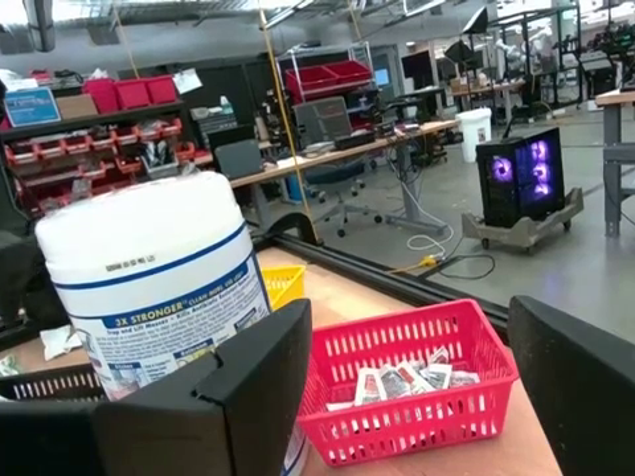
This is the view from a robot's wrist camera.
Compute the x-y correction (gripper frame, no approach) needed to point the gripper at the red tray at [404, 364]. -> Right 2.1 cm, then down 16.2 cm
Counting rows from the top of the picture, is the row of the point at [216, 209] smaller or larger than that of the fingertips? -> Smaller
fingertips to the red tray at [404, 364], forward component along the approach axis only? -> Roughly 19.6 cm
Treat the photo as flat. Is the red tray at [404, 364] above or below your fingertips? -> Below
